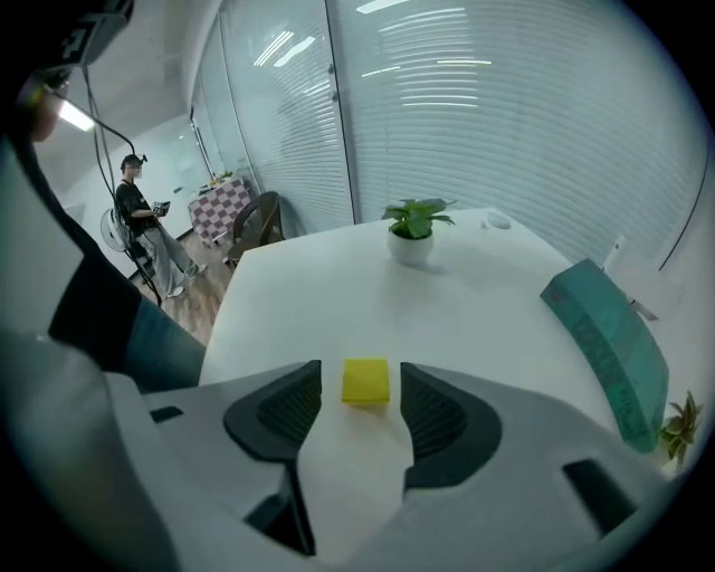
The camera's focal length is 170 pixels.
### What's the distance from my viewpoint to the spot at (259,208)? Use centimeters.
126.5 cm

### camera-to-spot at (249,257) minus camera-to-small yellow block at (365,380)? Use centimeters.
18.8 cm

### What is the depth value of the spot at (244,321)? Use centimeters.
18.6 cm

### Looking at this photo, what's the depth of the spot at (400,284)? Use centimeters.
20.3 cm

### So how far away from us is the spot at (431,275) in this picture? Use centimeters.
20.8 cm

### What's the z-distance of the spot at (320,318) from the camera? Use centimeters.
17.9 cm

### From where this photo was taken, how far away is the spot at (306,241)? Use centimeters.
30.0 cm

